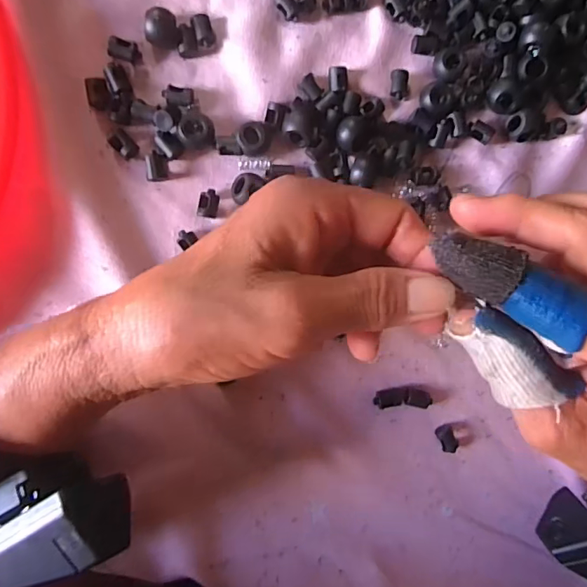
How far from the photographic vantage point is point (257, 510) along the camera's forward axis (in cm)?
26.0

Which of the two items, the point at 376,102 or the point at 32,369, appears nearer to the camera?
the point at 32,369

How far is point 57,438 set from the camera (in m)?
0.193

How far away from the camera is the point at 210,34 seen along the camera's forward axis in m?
0.245

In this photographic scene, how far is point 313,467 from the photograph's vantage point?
0.263 meters

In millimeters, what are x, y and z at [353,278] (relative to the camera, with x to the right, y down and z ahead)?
(22, -5, 174)

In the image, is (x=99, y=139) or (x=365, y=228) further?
(x=99, y=139)

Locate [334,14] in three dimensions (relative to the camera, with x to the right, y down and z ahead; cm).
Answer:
(2.2, -14.7, 25.1)

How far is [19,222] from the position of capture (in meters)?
0.233

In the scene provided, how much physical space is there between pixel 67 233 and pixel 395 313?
16.6 cm

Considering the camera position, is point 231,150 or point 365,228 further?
point 231,150

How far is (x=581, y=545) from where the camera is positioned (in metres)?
0.229

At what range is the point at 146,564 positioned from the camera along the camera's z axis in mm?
251

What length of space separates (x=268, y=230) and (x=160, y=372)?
59 mm

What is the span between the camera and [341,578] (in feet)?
0.854

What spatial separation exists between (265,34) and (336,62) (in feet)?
0.128

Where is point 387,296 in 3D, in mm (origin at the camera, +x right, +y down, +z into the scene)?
(34, 1, 173)

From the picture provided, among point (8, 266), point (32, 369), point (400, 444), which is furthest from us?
point (400, 444)

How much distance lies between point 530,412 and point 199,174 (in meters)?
0.190

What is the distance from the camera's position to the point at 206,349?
0.523 feet

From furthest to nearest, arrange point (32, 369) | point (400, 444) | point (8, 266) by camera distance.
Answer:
point (400, 444) → point (8, 266) → point (32, 369)

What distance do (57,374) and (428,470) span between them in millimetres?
197

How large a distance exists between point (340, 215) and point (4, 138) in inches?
6.04
